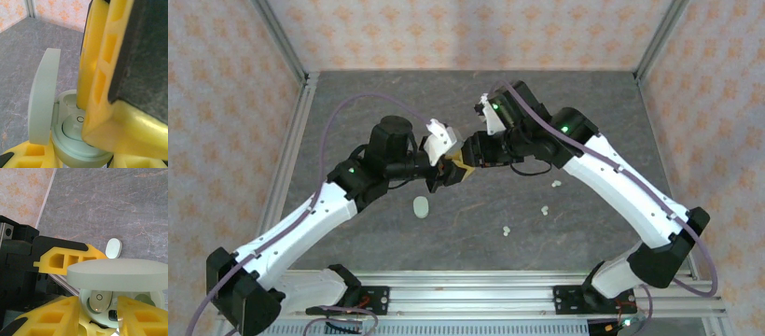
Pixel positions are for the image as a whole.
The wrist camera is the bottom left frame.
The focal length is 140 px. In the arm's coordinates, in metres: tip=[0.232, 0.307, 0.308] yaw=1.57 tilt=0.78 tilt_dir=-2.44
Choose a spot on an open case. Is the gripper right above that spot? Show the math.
Open case: pixel (120, 274)
Going straight down, the gripper lands at: (99, 302)
Error right in the image: about 0.028 m
Error up in the image: about 0.020 m
Image right, in the arm's axes = (cos(yaw), sin(yaw)) = (cos(1.57), sin(1.57)) = (0.001, 1.000)
Image up, in the arm's axes = (-sin(yaw), cos(yaw)) = (-1.000, 0.001)
Move = error right * image right + error up * image up = 0.028 * (0.001, 1.000) + 0.020 * (-1.000, 0.001) = (-0.020, 0.028) m
Target = tip + move = (0.232, 0.307) + (-0.020, 0.028) = (0.212, 0.335) m
Distance to move = sqrt((-0.020)^2 + 0.028^2) = 0.034 m
Lined up (within 0.02 m)? 0.034 >= 0.02, so no
